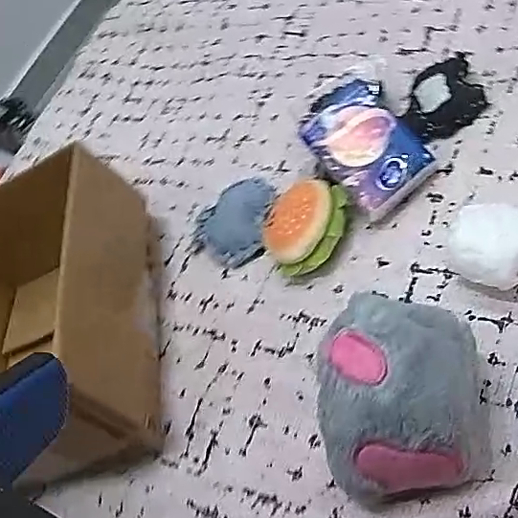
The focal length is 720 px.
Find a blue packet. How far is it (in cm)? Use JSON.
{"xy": [366, 149], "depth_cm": 41.1}
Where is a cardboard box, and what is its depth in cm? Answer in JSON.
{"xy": [35, 232], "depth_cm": 51.9}
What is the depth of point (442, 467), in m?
0.271
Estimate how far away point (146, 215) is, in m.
0.540
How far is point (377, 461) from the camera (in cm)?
27.2
